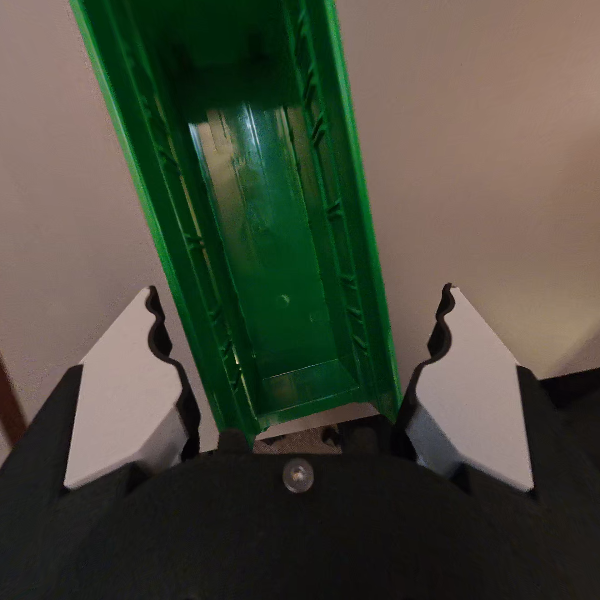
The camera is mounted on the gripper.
Guess how far the spot at [216, 92] is from the lens. Report lengths in centimetres.
17.5 centimetres
camera to the spot at [585, 125] distance pls
Report lengths in centimetres.
23.5 centimetres
Measure how far the spot at [438, 168] and the spot at [585, 125] are from each other. Report lengths in centimetres.
14.8 centimetres
Straight-line distance, the spot at [115, 249] to the spot at [2, 88]? Report lengths in centimetres.
12.8 centimetres
